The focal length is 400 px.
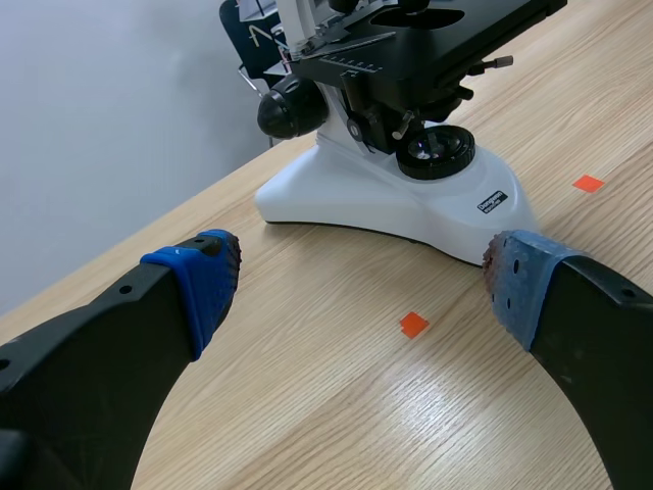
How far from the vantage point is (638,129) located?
398 millimetres

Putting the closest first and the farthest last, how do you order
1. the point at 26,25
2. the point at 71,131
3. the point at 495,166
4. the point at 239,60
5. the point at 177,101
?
the point at 495,166, the point at 26,25, the point at 71,131, the point at 177,101, the point at 239,60

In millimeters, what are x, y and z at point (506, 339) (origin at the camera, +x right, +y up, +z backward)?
(129, -64, -292)

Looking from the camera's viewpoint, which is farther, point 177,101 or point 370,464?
point 177,101

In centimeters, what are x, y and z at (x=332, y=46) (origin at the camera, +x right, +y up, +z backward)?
(0.1, 15.0, -29.1)

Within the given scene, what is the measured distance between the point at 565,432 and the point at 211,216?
17.45 inches

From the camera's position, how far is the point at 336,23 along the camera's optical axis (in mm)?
310

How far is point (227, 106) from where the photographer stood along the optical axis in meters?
1.380

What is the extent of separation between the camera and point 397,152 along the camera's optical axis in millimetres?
349

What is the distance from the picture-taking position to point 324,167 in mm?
411

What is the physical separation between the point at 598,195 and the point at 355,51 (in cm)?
25.6

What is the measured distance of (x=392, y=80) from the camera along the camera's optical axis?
22.4 centimetres

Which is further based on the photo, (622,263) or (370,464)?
(622,263)

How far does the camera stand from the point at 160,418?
0.336 m

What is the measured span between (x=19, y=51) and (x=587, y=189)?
1211mm

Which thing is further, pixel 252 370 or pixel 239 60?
pixel 239 60

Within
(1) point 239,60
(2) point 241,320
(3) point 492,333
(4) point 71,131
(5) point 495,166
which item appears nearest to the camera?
(3) point 492,333

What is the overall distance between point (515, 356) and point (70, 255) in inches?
49.70

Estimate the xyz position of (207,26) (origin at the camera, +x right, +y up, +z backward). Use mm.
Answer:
(-382, 707, -1240)

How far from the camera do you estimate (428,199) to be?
0.325 metres

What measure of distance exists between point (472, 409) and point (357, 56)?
0.805 feet

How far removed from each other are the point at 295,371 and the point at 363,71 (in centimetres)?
23.0

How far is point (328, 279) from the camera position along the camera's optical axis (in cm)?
38.8
